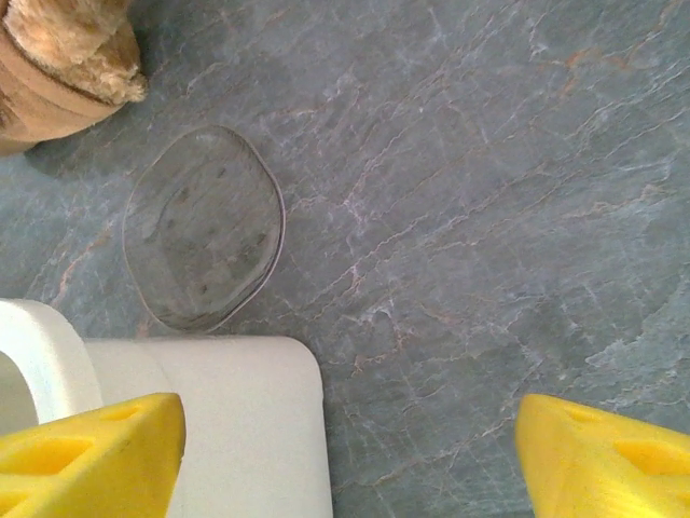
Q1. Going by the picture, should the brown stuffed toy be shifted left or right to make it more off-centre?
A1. left

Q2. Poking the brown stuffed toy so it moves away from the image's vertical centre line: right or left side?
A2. right

